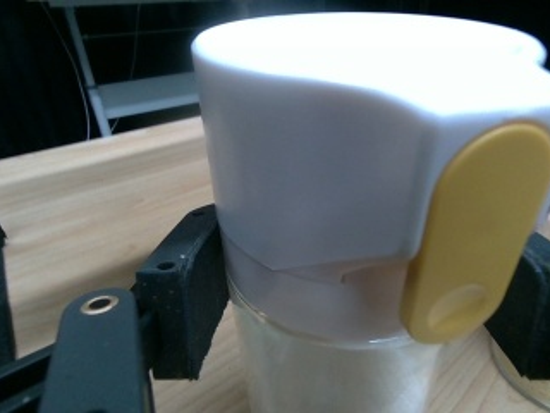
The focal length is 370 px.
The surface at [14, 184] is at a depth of 358 millimetres.
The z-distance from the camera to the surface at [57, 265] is 259 millimetres.
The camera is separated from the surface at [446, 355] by 181 millimetres.
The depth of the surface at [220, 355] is 191 millimetres.
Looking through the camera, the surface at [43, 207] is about 323 millimetres away.
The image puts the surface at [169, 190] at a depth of 339 millimetres.
